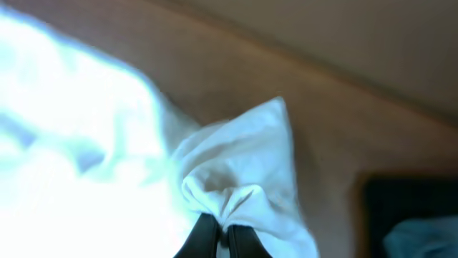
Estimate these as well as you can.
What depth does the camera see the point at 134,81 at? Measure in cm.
approx. 21.9 centimetres
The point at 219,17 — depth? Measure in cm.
approx. 26.3 centimetres
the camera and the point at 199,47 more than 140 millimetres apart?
yes
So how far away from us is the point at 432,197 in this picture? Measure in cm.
approx. 22.4 centimetres
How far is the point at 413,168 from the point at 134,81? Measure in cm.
approx. 31.0 centimetres
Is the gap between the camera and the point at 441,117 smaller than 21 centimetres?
no
